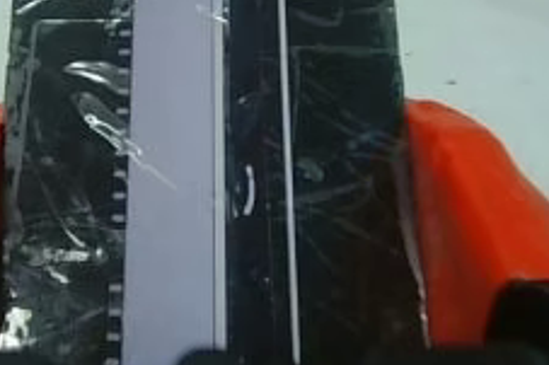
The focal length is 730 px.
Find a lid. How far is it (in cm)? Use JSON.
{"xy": [199, 129], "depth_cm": 11.1}
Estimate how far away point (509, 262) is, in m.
0.084
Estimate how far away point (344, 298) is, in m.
0.102
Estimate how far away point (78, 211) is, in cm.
10.7
